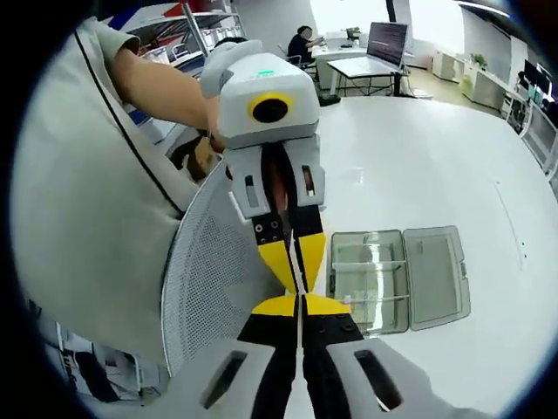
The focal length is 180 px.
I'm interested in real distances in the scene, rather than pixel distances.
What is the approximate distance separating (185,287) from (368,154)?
0.481m

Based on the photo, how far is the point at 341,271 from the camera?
0.967 ft

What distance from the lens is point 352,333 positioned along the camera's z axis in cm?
6.4

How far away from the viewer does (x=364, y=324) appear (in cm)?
23.6

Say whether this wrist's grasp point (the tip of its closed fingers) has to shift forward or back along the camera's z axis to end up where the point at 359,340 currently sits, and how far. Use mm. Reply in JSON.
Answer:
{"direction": "back", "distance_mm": 68}

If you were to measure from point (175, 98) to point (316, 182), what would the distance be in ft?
0.811

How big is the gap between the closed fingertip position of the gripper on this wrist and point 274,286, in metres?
0.216

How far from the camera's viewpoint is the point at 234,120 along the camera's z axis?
10.7 cm

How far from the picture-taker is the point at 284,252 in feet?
0.437

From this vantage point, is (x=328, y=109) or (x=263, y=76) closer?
(x=263, y=76)

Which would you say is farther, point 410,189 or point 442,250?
point 410,189

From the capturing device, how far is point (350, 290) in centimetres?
27.4

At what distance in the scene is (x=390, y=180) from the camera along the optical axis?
1.219 ft

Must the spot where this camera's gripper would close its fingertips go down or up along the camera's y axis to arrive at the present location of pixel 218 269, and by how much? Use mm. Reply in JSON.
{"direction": "down", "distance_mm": 35}

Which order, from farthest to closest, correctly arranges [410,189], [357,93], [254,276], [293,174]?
[357,93] > [410,189] > [254,276] > [293,174]

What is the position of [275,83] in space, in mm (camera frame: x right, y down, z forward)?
(-10, -74, 87)

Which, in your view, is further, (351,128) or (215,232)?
(351,128)

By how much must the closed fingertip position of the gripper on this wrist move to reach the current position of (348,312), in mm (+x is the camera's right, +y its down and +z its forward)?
(17, -5, -47)

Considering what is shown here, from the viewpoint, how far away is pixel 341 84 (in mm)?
2181

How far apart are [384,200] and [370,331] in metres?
0.253

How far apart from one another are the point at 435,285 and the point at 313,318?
0.262 metres

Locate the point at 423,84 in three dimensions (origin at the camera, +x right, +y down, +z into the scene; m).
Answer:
(2.406, -2.372, 2.119)

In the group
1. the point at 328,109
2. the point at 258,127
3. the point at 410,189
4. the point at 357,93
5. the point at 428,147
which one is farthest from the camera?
the point at 357,93

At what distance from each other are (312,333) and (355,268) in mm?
250

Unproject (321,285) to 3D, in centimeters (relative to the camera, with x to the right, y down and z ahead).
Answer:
(4.8, 12.3, 29.3)

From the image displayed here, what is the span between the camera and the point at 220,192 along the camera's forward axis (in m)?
0.292

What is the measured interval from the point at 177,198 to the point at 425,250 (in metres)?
0.409
